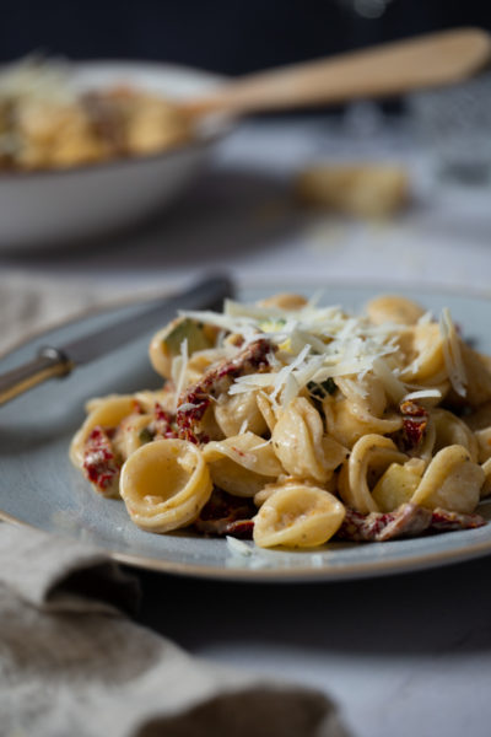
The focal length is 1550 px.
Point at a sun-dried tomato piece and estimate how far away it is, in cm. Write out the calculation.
Location: (217, 387)
Edges: (177, 432), (265, 339)
Span in the image = √((265 − 177)² + (432 − 339)²) = 128 px
Actual span ≈ 3.6 cm
Depth = focal length × actual span / span in the image = 1550 × 3.6 / 128 = 43.6 cm
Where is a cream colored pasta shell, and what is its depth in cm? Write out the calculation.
Location: (165, 484)
Edges: (139, 526), (192, 444)
Span in the image = √((192 − 139)² + (526 − 444)²) = 98 px
Actual span ≈ 2.7 cm
Depth = focal length × actual span / span in the image = 1550 × 2.7 / 98 = 42.7 cm
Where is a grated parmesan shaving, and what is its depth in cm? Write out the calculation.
Location: (452, 354)
Edges: (443, 308), (462, 396)
Span in the image = √((462 − 443)² + (396 − 308)²) = 90 px
Actual span ≈ 2.6 cm
Depth = focal length × actual span / span in the image = 1550 × 2.6 / 90 = 44.8 cm
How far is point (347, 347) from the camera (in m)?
0.434
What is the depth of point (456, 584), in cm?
40.6
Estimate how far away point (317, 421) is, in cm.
42.2
